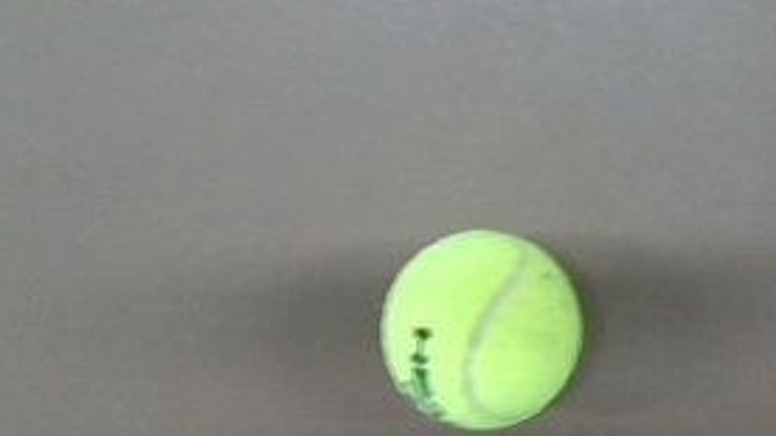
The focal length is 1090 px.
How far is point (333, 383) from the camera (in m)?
0.403
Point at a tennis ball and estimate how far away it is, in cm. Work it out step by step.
Location: (482, 327)
Edges: (383, 330), (580, 330)
Size in the image = 580 − 383 = 197 px
Real size ≈ 6.4 cm
Depth = focal length × real size ÷ size in the image = 1090 × 6.4 ÷ 197 = 35.4 cm
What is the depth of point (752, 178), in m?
0.383
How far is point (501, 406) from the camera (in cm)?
35.3
